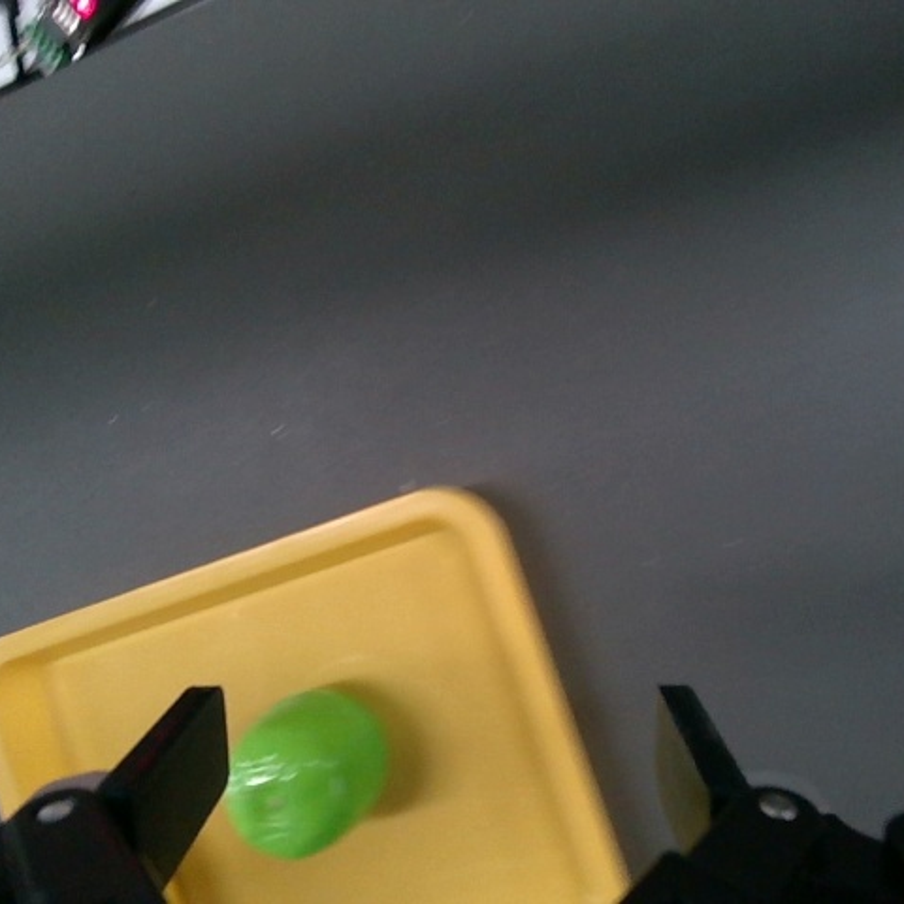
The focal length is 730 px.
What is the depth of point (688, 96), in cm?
36.4
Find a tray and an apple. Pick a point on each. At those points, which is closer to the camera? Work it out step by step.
Tray: pixel (469, 601), depth ≈ 38.8 cm
Apple: pixel (311, 773), depth ≈ 32.4 cm
Comparison: 32.4 < 38.8
Closer to the camera: apple
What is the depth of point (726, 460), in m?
0.366
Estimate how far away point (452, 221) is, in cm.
38.7
